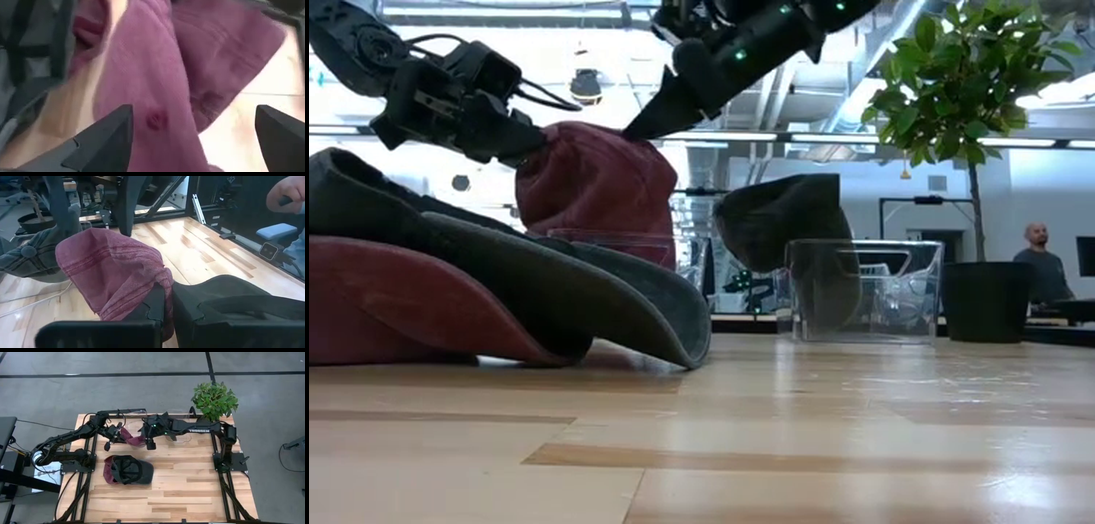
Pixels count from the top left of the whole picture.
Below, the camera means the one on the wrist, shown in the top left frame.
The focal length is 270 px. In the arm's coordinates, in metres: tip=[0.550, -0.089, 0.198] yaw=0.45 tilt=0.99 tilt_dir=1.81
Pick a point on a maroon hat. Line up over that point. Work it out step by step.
Maroon hat: at (177, 74)
Spot straight below the gripper: (195, 113)
Error right in the picture ≈ -0.009 m
Error up in the picture ≈ 0.014 m
Picture right, in the arm's axes = (cos(yaw), sin(yaw)) = (cos(0.45), sin(0.45)) = (0.900, 0.435)
Picture up, in the arm's axes = (-sin(yaw), cos(yaw)) = (-0.435, 0.900)
Move = error right × picture right + error up × picture up = -0.009 × (0.900, 0.435) + 0.014 × (-0.435, 0.900) = (-0.014, 0.009) m
Goal = tip + move = (0.550, -0.089) + (-0.014, 0.009) = (0.536, -0.080) m
Distance to move = √((-0.014)² + 0.009²) = 0.017 m
Already lined up (within 0.02 m)? 0.017 < 0.02, so yes
